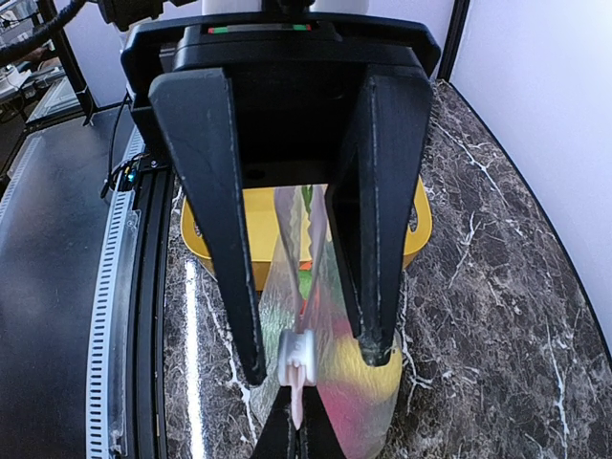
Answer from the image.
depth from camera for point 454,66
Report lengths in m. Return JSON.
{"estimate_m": 0.782}
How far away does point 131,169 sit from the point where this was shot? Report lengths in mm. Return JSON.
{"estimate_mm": 610}
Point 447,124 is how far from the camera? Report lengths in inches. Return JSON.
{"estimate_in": 26.6}
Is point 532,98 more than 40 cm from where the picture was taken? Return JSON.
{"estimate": true}
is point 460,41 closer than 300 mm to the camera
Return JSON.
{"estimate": false}
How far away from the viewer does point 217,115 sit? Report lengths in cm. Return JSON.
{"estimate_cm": 7.0}
